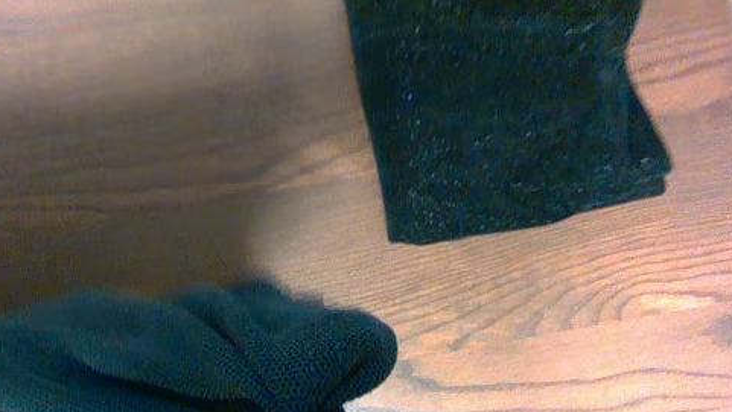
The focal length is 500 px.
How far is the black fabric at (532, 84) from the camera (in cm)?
43.6
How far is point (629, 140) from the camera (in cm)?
43.3
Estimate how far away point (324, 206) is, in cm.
48.0
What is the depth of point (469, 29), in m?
0.428
